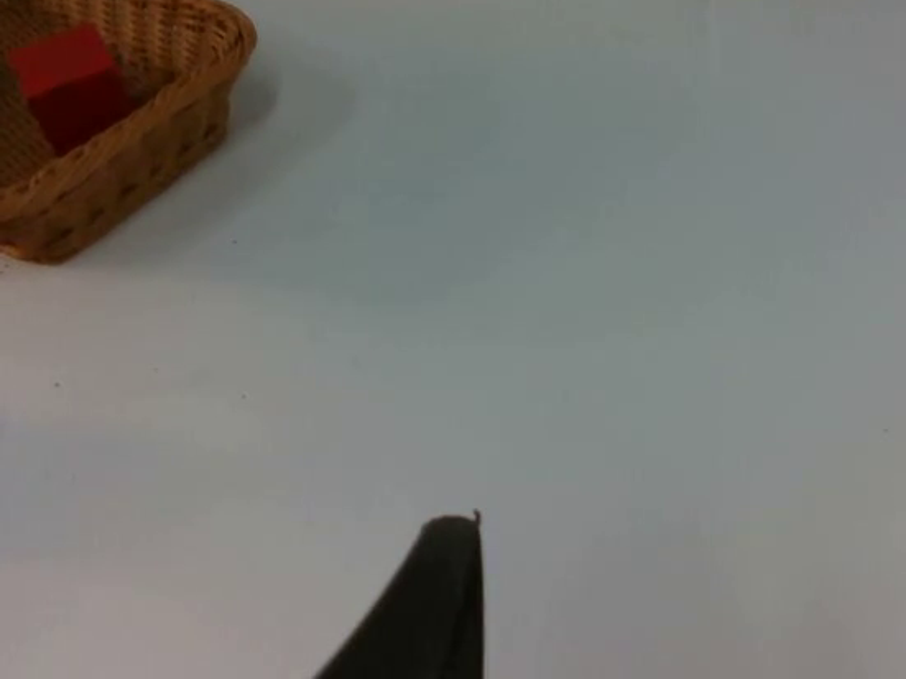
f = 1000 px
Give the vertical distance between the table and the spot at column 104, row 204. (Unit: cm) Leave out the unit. 2.3
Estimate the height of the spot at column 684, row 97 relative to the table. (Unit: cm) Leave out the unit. 0.0
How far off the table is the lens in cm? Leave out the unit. 38.8
